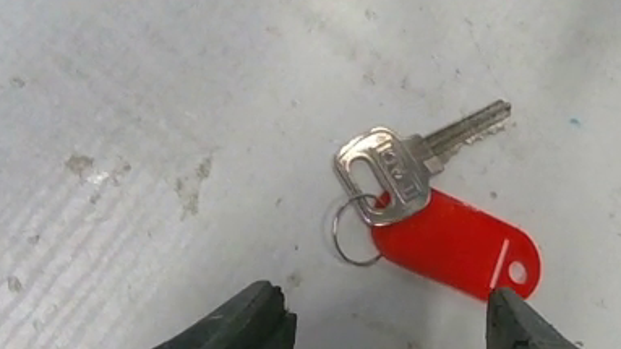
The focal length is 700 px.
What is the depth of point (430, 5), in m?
0.194
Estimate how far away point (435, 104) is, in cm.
19.1
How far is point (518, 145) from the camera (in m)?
0.197
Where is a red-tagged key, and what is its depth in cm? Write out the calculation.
Pixel: (453, 242)
Edges: (404, 221), (536, 283)
Apparent span = sqrt((536 - 404)^2 + (283 - 221)^2) = 146 px
Real span: about 4.0 cm
Distance from the camera = focal length * real span / apparent span = 700 * 4.0 / 146 = 19.2 cm
